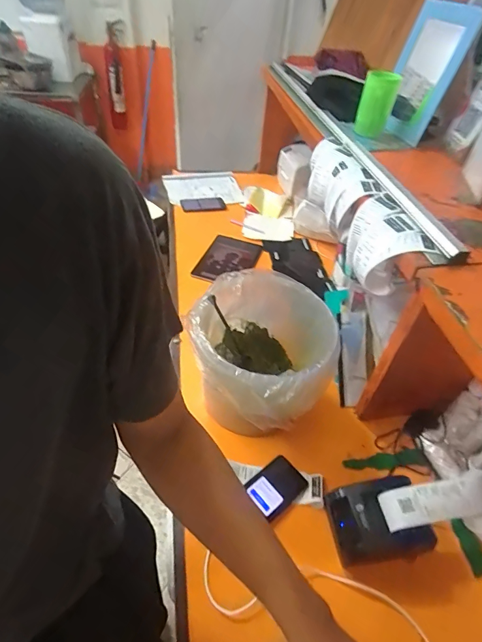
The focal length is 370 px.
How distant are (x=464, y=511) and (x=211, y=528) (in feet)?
1.476

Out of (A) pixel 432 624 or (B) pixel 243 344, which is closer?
(A) pixel 432 624

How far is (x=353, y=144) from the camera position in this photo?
0.819 meters

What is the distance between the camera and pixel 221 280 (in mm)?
720

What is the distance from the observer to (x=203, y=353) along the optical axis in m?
0.616

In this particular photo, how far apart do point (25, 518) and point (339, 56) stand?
1501mm

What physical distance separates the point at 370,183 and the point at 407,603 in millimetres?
713

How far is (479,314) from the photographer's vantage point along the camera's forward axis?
19.49 inches

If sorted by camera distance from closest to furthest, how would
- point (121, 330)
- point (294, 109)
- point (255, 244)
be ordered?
point (121, 330) → point (294, 109) → point (255, 244)

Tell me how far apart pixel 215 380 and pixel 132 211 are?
16.92 inches

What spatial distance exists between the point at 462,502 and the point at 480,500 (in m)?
0.036

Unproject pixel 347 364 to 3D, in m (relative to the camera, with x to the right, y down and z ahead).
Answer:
(0.241, 0.099, 0.847)

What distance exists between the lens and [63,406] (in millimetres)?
277

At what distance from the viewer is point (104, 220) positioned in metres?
0.226

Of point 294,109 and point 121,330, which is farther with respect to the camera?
point 294,109

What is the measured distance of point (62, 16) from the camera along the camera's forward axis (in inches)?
85.51

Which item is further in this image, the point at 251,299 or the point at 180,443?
the point at 251,299

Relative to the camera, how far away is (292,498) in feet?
2.232

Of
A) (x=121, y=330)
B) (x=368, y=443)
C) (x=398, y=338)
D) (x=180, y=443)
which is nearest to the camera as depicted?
(x=121, y=330)

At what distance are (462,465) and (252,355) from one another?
0.446 m

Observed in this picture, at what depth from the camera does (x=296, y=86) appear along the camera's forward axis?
1117 mm

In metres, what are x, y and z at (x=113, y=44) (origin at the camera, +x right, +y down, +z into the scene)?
(-0.795, -1.726, 2.320)

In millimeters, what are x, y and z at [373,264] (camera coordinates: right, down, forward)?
(218, -93, 614)
